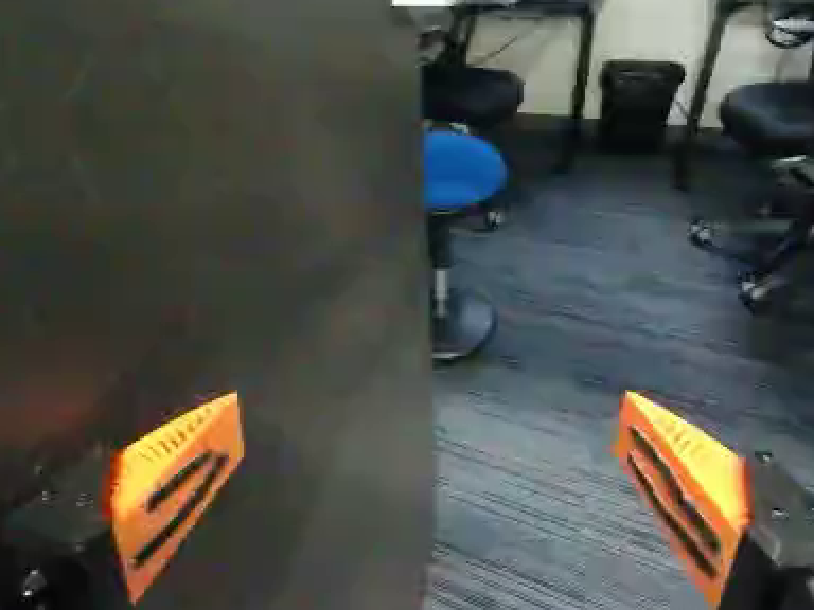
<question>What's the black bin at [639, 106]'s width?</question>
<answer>It's about 1.1 feet across.</answer>
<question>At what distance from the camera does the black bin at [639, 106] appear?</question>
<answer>The camera is 8.1 feet from the black bin at [639, 106].</answer>
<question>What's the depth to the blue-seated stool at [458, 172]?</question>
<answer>3.9 feet or so.</answer>
